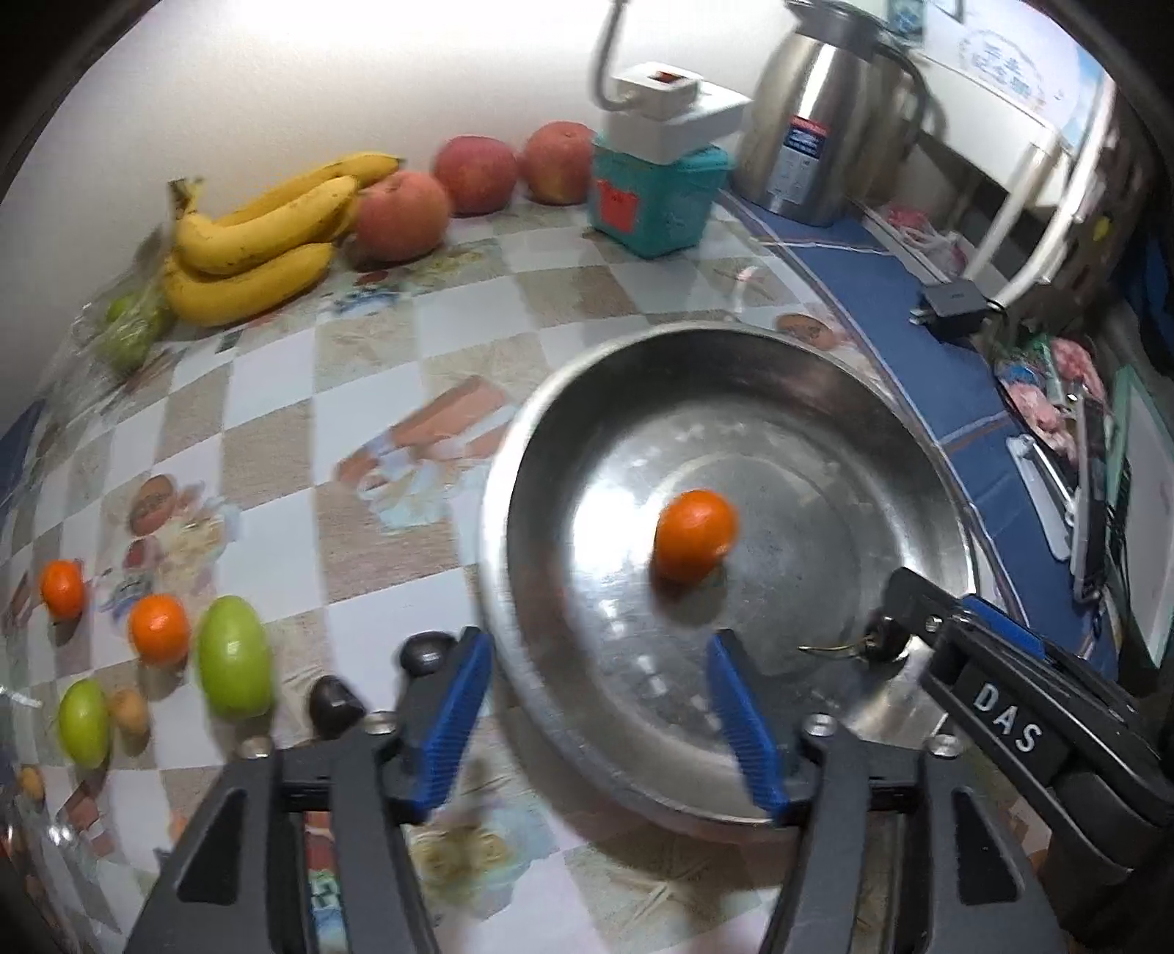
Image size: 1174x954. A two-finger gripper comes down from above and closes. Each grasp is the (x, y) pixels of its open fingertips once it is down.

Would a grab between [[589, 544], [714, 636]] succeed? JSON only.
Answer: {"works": false, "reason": "slips"}

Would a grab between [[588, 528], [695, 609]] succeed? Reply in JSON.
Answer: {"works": false, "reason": "slips"}

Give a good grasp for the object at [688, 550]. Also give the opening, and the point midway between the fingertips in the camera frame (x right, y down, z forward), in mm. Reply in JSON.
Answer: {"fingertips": [[636, 509], [734, 584]], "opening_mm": 52, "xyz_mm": [37, 12, 183]}

